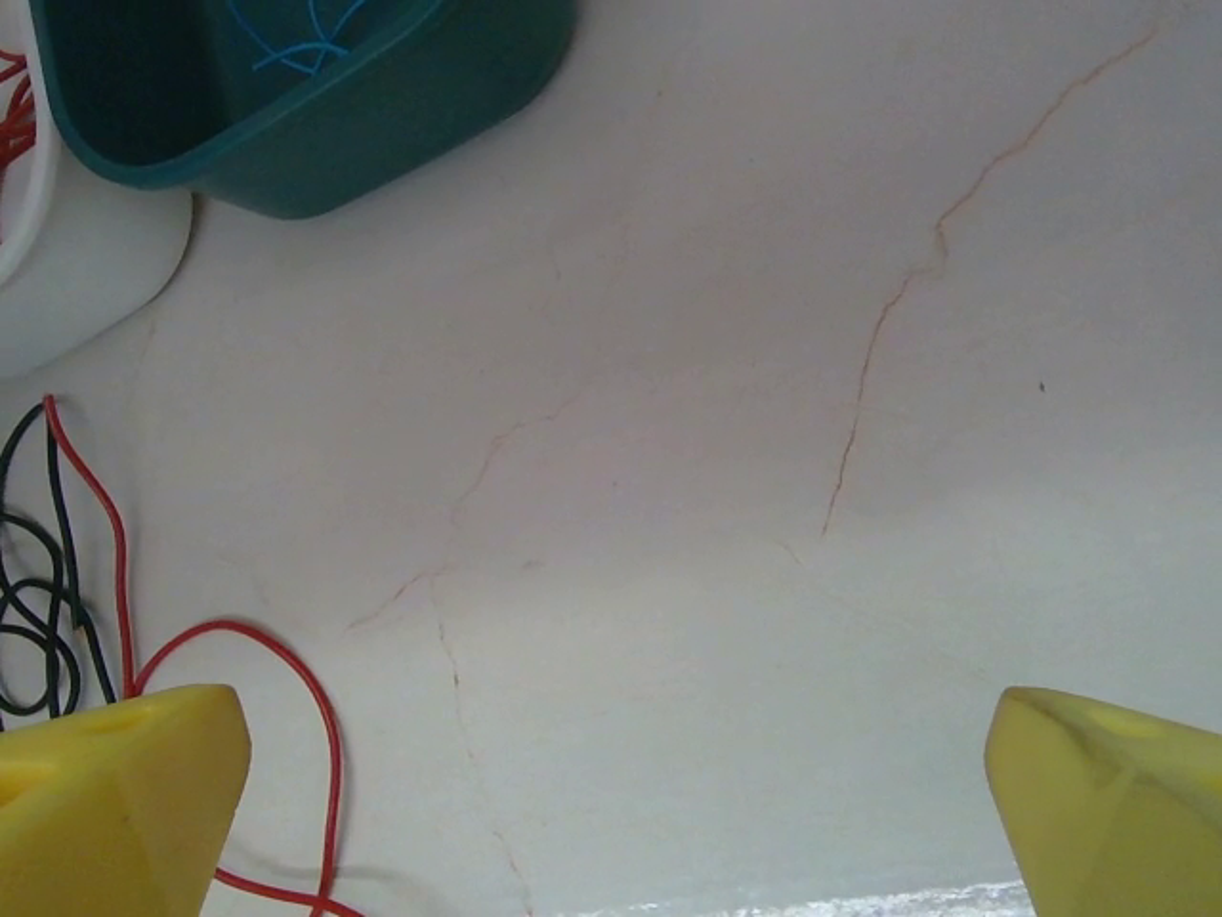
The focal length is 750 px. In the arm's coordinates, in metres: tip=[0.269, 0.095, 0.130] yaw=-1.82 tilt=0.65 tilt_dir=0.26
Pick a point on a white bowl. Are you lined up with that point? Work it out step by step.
White bowl: pixel (90, 247)
Going straight down, the gripper lands at: (765, 620)
Offset right in the picture ≈ -0.215 m
Offset up in the picture ≈ 0.116 m
Picture right, in the arm's axes = (cos(yaw), sin(yaw)) = (cos(-1.82), sin(-1.82)) = (-0.247, -0.969)
Picture up, in the arm's axes = (-sin(yaw), cos(yaw)) = (0.969, -0.247)
Move = offset right · picture right + offset up · picture up = -0.215 · (-0.247, -0.969) + 0.116 · (0.969, -0.247) = (0.166, 0.180) m
New position = tip + move = (0.269, 0.095) + (0.166, 0.180) = (0.435, 0.275) m
Distance to move = √(0.166² + 0.180²) = 0.245 m
Lined up (within 0.02 m)? 0.245 ≥ 0.02, so no
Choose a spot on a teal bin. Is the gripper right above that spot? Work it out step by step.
Teal bin: pixel (273, 106)
Going straight down, the gripper lands at: (765, 620)
Offset right in the picture ≈ -0.113 m
Offset up in the picture ≈ 0.132 m
Picture right, in the arm's axes = (cos(yaw), sin(yaw)) = (cos(-1.82), sin(-1.82)) = (-0.247, -0.969)
Picture up, in the arm's axes = (-sin(yaw), cos(yaw)) = (0.969, -0.247)
Move = offset right · picture right + offset up · picture up = -0.113 · (-0.247, -0.969) + 0.132 · (0.969, -0.247) = (0.156, 0.077) m
New position = tip + move = (0.269, 0.095) + (0.156, 0.077) = (0.425, 0.172) m
Distance to move = √(0.156² + 0.077²) = 0.174 m
Lined up (within 0.02 m)? 0.174 ≥ 0.02, so no
